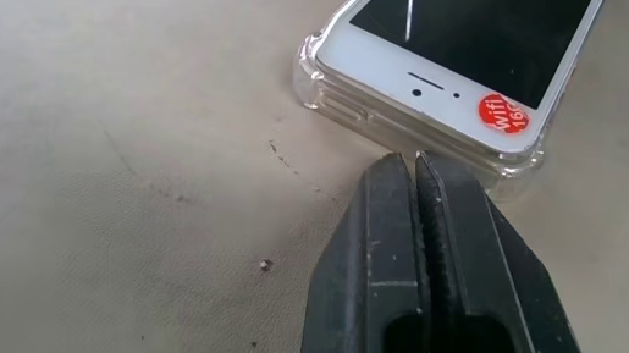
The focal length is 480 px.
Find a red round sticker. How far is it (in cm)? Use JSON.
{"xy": [505, 116], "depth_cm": 10.6}
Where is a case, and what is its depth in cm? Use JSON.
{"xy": [363, 110], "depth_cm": 10.9}
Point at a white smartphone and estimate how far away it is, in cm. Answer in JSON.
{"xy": [467, 33], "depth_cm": 12.1}
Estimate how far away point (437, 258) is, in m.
0.065
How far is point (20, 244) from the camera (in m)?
0.090
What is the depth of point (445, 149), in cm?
10.6
